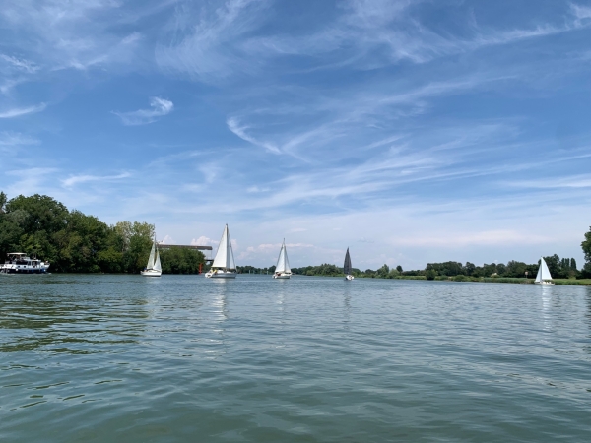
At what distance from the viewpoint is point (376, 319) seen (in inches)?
1077

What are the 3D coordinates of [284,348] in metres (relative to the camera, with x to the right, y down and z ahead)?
(-0.43, 4.80, 16.30)

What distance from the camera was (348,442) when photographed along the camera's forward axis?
293 inches

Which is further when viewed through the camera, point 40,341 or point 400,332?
point 400,332

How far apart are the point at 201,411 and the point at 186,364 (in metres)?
4.28

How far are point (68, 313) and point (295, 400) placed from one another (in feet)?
67.9

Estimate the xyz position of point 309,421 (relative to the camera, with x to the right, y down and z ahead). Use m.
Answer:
(0.28, 3.96, 8.48)

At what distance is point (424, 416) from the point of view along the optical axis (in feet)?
29.2

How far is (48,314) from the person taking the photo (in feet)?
80.5

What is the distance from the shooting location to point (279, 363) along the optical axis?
13.6 meters

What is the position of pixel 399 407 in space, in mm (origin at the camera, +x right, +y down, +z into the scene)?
(2305, 4119, 9523)

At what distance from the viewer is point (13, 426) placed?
7734 mm

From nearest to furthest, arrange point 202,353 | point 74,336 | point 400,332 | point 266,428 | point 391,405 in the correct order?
point 266,428 → point 391,405 → point 202,353 → point 74,336 → point 400,332

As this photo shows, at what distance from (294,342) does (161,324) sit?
318 inches

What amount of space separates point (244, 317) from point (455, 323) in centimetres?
1298

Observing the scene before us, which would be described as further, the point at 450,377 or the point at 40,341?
the point at 40,341

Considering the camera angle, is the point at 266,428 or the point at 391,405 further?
the point at 391,405

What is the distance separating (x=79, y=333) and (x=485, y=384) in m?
15.8

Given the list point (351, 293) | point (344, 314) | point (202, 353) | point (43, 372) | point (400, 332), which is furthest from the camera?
point (351, 293)

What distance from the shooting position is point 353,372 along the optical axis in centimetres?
1262

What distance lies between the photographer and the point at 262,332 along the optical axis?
20.4 metres

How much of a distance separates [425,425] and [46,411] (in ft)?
24.6

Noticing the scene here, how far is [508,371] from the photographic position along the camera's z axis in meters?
13.4
